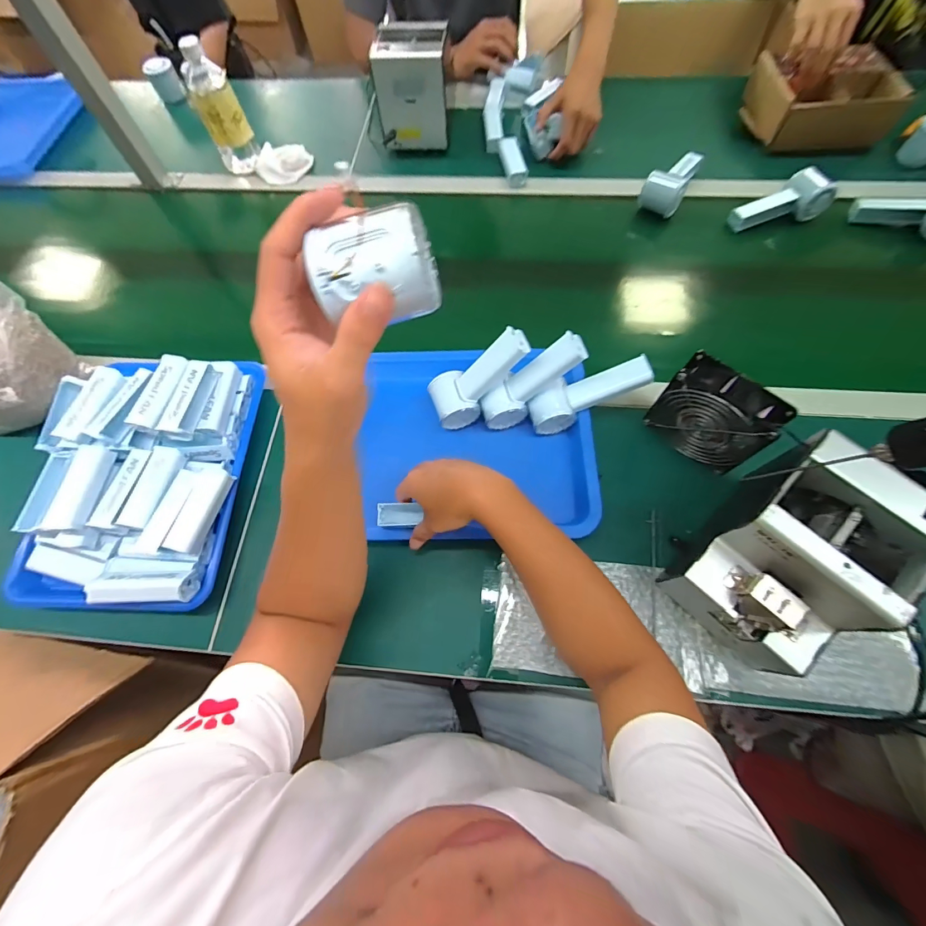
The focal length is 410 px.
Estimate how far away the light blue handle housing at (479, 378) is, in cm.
51.1
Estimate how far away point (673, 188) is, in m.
0.699
